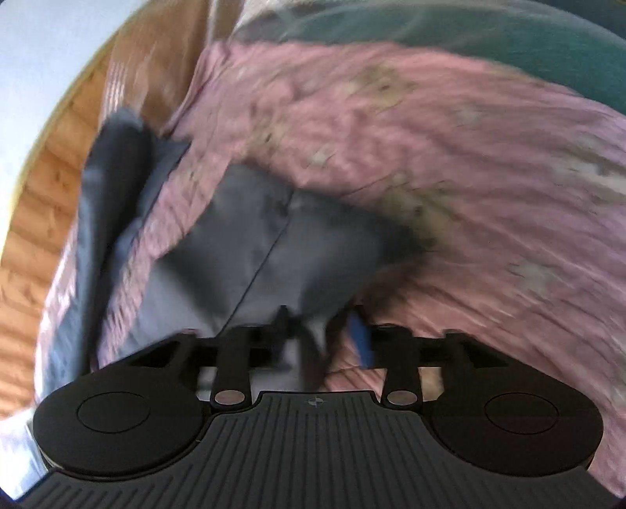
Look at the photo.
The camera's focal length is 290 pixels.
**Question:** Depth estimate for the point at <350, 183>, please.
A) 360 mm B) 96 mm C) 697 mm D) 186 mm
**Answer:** D

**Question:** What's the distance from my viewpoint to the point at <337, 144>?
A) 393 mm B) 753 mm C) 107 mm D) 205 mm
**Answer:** D

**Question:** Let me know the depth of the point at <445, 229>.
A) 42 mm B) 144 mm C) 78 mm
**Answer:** B

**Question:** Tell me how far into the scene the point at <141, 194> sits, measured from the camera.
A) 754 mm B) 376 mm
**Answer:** B

